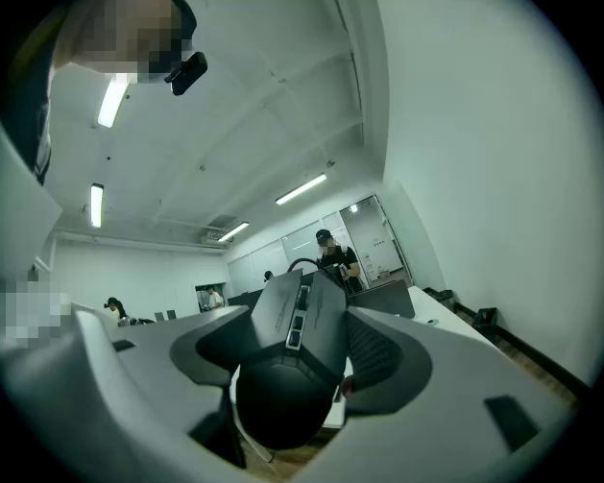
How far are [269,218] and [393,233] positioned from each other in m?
3.133

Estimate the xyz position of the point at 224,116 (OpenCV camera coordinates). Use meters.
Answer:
(-1.139, -1.822, 1.561)

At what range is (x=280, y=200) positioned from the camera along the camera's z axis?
9.674 ft

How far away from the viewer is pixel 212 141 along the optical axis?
1.871m

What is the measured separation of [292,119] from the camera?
2.022 metres

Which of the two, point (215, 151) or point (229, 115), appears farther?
point (215, 151)

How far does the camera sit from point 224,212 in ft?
12.967

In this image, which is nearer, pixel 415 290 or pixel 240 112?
pixel 415 290

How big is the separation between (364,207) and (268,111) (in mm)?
2802

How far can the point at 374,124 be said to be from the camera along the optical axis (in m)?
1.973

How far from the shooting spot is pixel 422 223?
5.885 ft

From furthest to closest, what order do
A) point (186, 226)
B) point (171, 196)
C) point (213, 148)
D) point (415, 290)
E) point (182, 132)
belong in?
point (186, 226)
point (171, 196)
point (213, 148)
point (182, 132)
point (415, 290)

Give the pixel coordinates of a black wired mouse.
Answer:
(288, 379)

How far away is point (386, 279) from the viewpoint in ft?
10.121

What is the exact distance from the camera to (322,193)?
338.0cm

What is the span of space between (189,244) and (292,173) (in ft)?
11.586

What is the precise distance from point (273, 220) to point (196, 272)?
3.053 meters

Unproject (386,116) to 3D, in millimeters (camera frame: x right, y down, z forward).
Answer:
(1246, -1822, 1540)
